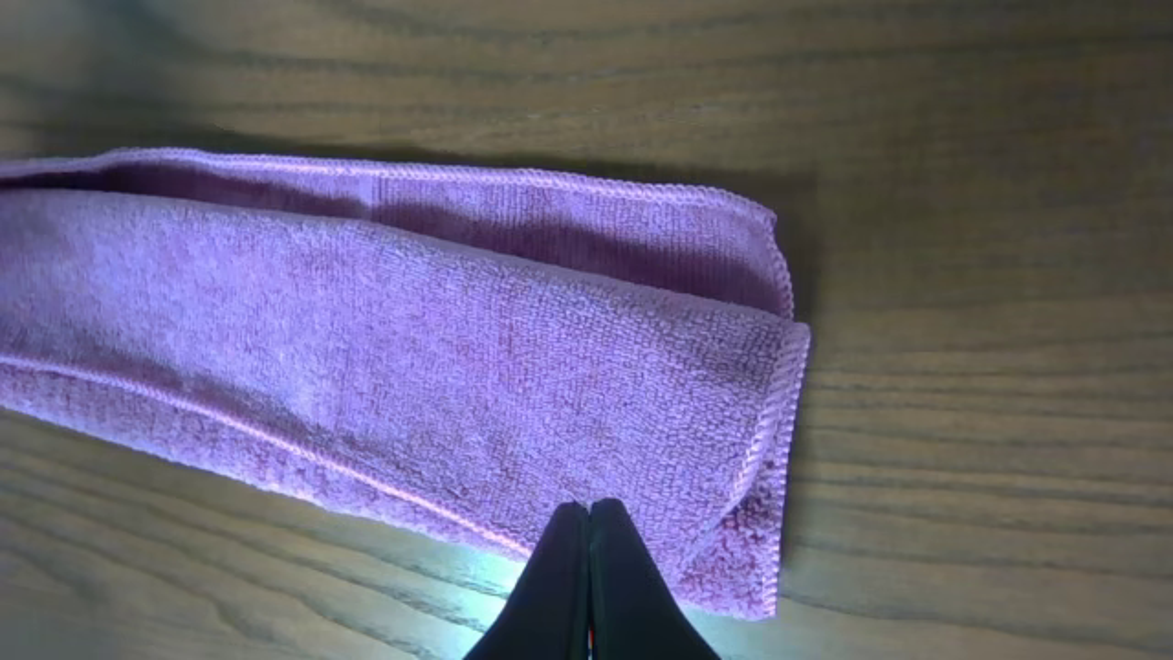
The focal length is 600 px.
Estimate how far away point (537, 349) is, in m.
0.162
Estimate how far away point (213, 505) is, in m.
0.232
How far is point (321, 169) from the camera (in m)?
0.199
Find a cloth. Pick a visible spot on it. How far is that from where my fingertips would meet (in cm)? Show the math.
Where the fingertips would meet: pixel (579, 545), depth ~ 9.5 cm
Cloth: pixel (446, 347), depth ~ 17.4 cm
Forward = object depth - fingertip depth = 17.4 - 9.5 = 7.9 cm
Right of the fingertips ~ -3.9 cm
Down from the fingertips ~ -2.9 cm
Straight-line distance = sqrt(forward**2 + right**2 + down**2) = sqrt(7.9**2 + (-3.9)**2 + (-2.9)**2) = 9.3 cm
